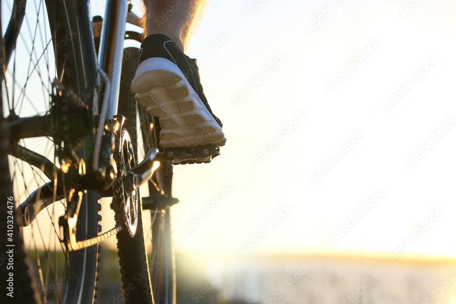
* **length (the bicycle pedal located at (192, 154)) (centimeters):** 9.8
* **camera-to-chainring located at (119, 188) distance (centimeters):** 92.3
* **required jaw opening for the black sneaker located at (175, 95) (centimeters):** 10.1
* **the chainring located at (119, 188) size along longest axis (centimeters):** 17.2
* **the black sneaker located at (175, 95) observed depth (centimeters):** 101.7
